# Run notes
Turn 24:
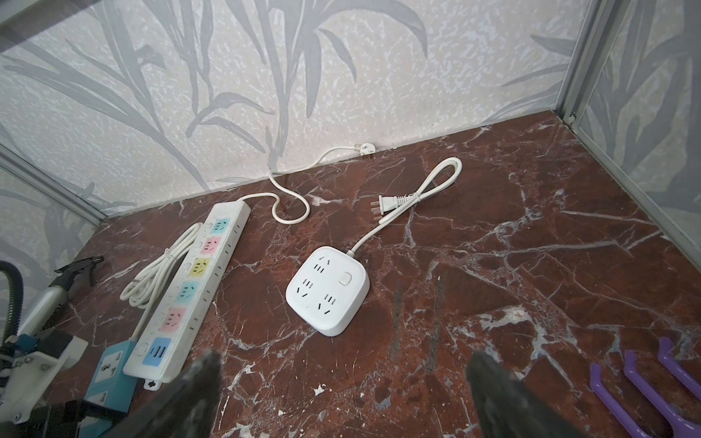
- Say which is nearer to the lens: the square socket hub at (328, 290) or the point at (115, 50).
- the square socket hub at (328, 290)
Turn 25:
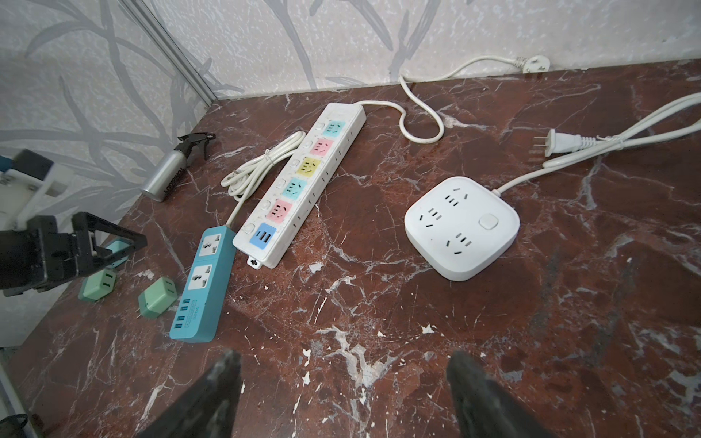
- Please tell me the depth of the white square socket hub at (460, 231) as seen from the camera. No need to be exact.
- about 11 in
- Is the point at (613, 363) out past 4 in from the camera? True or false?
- true
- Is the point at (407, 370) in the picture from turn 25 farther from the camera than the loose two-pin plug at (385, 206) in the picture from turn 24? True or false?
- false
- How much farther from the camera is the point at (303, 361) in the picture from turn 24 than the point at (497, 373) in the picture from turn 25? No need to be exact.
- 4 in
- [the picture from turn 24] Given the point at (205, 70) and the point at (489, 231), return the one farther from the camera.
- the point at (205, 70)
